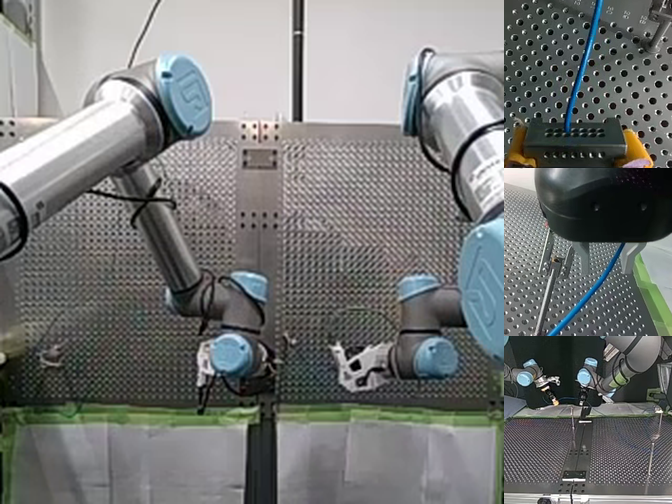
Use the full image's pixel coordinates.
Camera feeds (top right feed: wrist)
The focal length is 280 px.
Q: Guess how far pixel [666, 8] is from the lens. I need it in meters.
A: Around 0.214 meters.
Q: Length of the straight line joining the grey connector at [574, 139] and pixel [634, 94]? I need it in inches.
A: Around 8.8 inches.
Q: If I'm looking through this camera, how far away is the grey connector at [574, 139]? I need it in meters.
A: Around 0.120 meters.
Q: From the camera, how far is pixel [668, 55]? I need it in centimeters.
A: Around 33.1 centimeters.
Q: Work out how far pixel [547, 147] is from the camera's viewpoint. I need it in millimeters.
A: Around 117 millimeters.
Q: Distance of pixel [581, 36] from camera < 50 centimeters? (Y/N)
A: Y.
